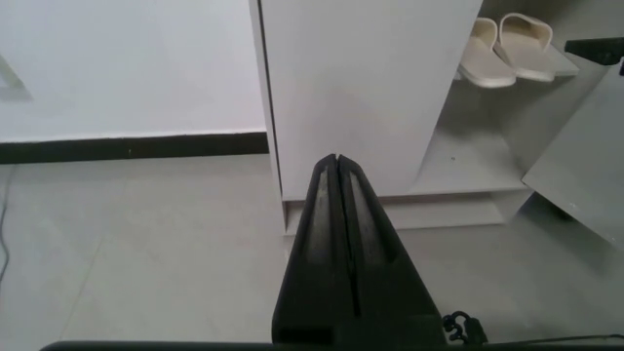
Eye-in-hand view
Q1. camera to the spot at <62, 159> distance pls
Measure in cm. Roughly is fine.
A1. 71

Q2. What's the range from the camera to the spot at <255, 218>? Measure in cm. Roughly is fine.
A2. 65

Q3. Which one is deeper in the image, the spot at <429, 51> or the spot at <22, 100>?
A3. spot at <22, 100>

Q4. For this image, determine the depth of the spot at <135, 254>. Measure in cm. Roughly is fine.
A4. 60

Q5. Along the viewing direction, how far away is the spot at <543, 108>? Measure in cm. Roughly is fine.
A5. 50

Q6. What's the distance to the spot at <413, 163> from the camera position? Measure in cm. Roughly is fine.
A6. 48

